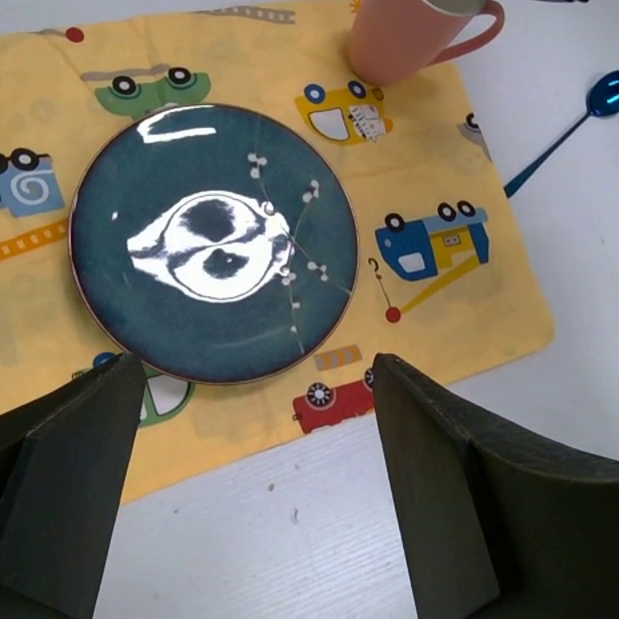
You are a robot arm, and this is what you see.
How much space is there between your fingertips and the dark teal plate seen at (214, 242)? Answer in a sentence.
That's about 26.4 centimetres.
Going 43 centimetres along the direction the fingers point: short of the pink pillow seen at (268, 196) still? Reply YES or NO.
I can't answer that: there isn't a pink pillow in the photo.
